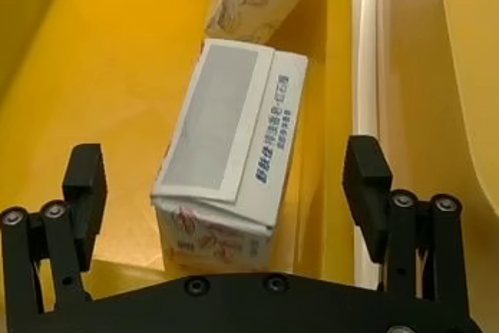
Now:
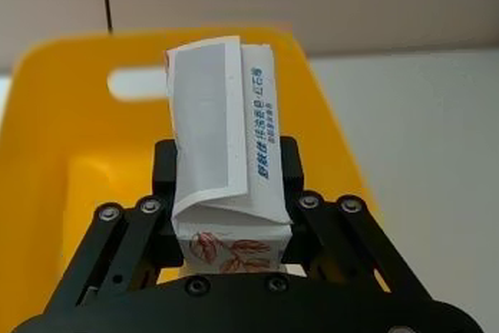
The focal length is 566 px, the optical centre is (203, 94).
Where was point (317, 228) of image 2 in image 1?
on the gripper
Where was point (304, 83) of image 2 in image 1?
out of view
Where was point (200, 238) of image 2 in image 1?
moved
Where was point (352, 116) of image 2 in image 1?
out of view
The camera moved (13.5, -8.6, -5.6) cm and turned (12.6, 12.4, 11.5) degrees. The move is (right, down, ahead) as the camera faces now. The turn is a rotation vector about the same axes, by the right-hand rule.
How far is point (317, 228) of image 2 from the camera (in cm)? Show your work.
Same point in image 1: it moves with the camera, so can't triangulate
Estimated depth ≈ 14.6 cm
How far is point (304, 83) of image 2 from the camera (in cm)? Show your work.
Same point in image 1: out of view, so can't triangulate
Estimated depth ≈ 37.5 cm
